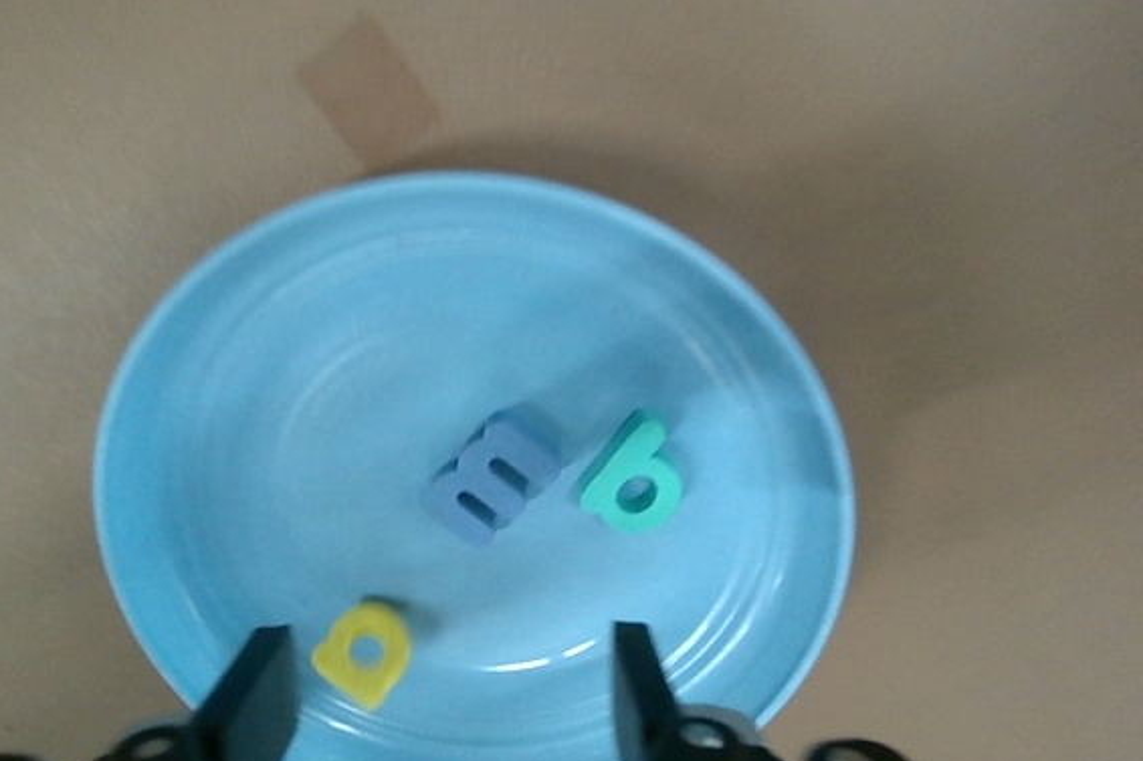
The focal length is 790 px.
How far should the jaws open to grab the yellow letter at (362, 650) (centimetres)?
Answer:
Around 2.5 centimetres across.
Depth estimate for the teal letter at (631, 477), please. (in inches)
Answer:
8.5 inches or so.
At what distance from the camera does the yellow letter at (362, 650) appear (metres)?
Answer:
Around 0.243 metres.
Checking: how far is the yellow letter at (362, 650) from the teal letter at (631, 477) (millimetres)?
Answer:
102 millimetres or so.
